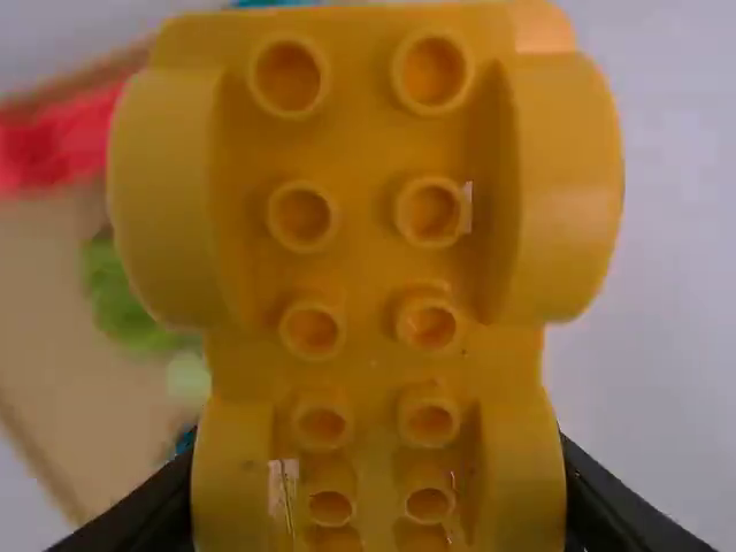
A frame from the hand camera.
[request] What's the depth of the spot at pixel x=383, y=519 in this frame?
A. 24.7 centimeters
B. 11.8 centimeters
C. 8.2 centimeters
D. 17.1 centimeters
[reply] C. 8.2 centimeters
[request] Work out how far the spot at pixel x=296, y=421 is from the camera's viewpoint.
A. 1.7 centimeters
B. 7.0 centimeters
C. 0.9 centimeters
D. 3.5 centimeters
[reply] B. 7.0 centimeters
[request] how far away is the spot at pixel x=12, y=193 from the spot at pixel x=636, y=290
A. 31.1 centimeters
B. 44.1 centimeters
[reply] A. 31.1 centimeters
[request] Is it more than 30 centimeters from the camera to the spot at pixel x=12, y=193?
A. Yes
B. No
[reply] B. No
